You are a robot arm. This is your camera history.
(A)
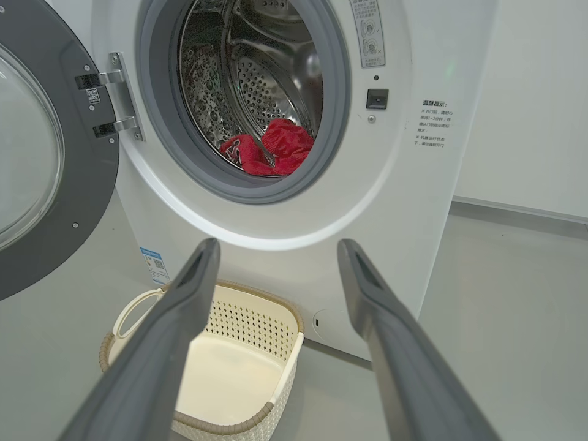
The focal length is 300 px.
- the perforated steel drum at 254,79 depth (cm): 76.2
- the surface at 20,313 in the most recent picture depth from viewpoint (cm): 65.2
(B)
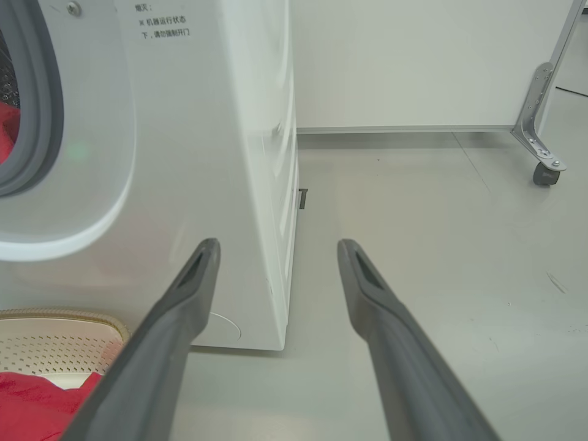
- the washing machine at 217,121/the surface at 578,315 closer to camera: washing machine at 217,121
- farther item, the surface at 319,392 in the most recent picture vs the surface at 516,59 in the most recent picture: surface at 516,59 in the most recent picture
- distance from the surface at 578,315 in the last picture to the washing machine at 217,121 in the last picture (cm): 62.0
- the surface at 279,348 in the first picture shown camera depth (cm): 55.3
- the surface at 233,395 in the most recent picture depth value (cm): 41.0
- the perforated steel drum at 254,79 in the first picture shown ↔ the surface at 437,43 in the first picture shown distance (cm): 55.8
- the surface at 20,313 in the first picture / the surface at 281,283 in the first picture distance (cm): 66.6
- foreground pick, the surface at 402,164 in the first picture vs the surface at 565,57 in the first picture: surface at 402,164 in the first picture
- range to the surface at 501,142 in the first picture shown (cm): 83.9
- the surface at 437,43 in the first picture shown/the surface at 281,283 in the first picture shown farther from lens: surface at 281,283 in the first picture shown
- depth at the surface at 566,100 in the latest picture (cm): 113.8
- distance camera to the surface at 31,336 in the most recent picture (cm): 37.3
